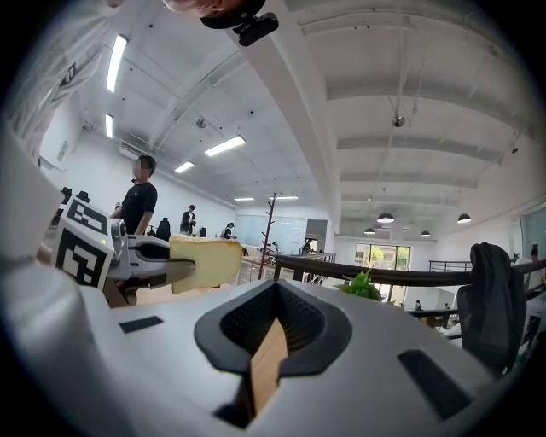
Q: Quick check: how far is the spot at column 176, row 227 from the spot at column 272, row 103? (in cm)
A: Best guess: 609.1 cm.
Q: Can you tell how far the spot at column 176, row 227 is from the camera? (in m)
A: Depth: 5.115 m.
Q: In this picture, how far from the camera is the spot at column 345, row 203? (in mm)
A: Somewhere near 5770 mm.
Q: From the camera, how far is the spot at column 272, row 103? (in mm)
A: Somewhere near 2108 mm.
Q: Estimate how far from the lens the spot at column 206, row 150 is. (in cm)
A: 257.7 cm.
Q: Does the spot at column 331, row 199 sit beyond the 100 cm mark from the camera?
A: yes
